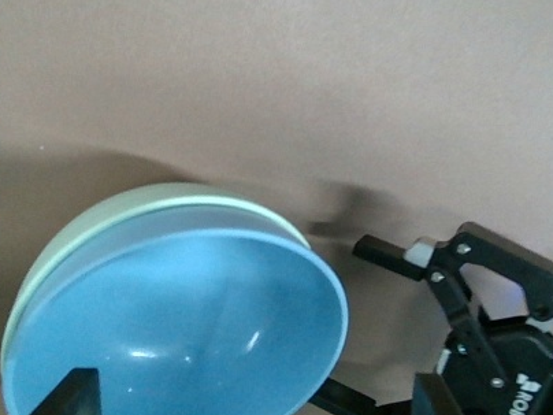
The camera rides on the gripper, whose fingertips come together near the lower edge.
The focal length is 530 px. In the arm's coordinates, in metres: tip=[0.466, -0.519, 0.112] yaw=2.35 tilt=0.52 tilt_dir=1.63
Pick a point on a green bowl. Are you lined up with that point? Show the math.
Green bowl: at (107, 215)
Spot straight below the gripper: (182, 254)
Offset right in the picture: about -0.031 m
Offset up in the picture: about 0.039 m
Picture right, in the arm's axes = (cos(yaw), sin(yaw)) = (cos(2.35), sin(2.35)) = (-0.703, 0.711)
Picture up, in the arm's axes = (-sin(yaw), cos(yaw)) = (-0.711, -0.703)
Move = offset right * picture right + offset up * picture up = -0.031 * (-0.703, 0.711) + 0.039 * (-0.711, -0.703) = (-0.006, -0.049) m
New position = tip + move = (0.466, -0.519) + (-0.006, -0.049) = (0.460, -0.568) m
Length of the move = sqrt((-0.006)^2 + (-0.049)^2) = 0.049 m
Lined up (within 0.02 m)? 0.049 >= 0.02, so no
